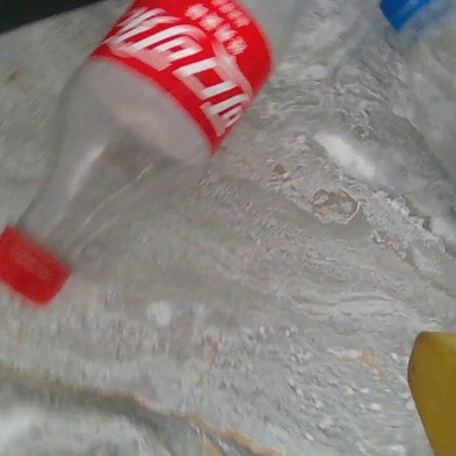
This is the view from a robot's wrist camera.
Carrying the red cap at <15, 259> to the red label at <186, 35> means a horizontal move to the right in the frame.
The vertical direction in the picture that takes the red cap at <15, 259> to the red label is up.
